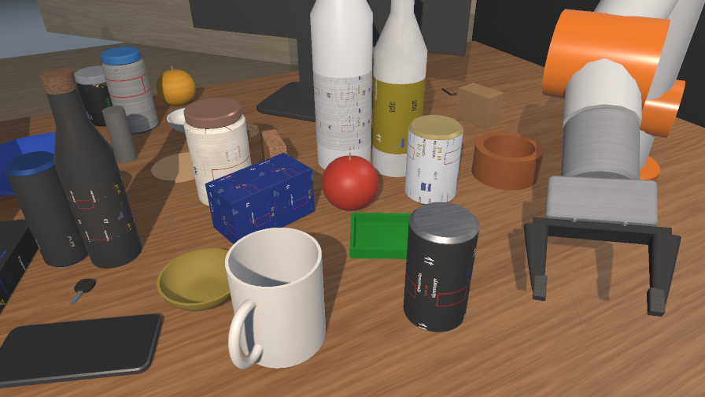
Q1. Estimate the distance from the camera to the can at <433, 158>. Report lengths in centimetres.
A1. It's 66 cm away.

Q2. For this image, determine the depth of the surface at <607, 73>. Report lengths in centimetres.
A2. Roughly 41 cm.

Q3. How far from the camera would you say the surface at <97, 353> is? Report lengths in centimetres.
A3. 48 cm.

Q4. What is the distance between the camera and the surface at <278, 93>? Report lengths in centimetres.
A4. I'd say 105 cm.

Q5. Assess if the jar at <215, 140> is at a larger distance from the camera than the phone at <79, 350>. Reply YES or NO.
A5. YES

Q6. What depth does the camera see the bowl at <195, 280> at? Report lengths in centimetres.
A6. 57 cm, roughly.

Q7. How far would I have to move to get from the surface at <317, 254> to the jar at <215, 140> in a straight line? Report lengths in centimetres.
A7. Just about 26 cm.

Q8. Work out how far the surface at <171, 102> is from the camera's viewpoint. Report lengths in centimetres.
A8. Maybe 100 cm.

